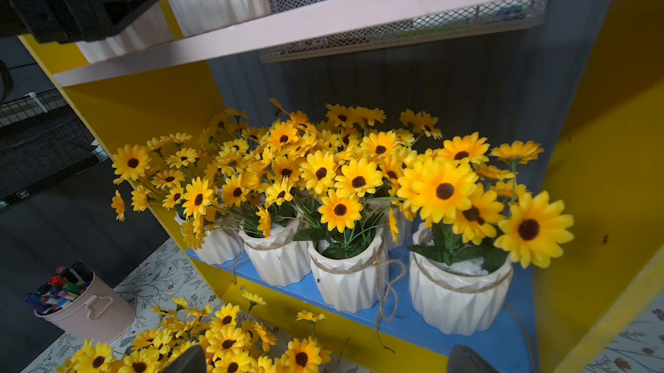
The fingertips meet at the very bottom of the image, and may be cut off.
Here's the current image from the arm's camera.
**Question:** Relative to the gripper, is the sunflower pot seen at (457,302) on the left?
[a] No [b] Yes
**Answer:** [a] No

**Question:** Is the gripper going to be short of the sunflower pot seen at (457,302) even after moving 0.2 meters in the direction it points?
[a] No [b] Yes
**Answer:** [a] No

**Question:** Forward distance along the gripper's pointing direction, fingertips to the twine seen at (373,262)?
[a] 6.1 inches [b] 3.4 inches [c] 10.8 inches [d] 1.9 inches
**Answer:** [a] 6.1 inches

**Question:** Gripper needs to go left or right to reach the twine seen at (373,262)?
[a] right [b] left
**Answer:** [a] right

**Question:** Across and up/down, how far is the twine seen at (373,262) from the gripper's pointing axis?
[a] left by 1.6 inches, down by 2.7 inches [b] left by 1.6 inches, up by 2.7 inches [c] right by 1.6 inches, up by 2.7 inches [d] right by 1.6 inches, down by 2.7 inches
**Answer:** [d] right by 1.6 inches, down by 2.7 inches

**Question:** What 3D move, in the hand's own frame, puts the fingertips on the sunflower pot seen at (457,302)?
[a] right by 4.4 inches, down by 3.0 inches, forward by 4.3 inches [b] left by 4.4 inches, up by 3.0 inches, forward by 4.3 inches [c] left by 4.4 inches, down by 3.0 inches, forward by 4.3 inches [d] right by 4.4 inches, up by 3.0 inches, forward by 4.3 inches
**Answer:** [a] right by 4.4 inches, down by 3.0 inches, forward by 4.3 inches

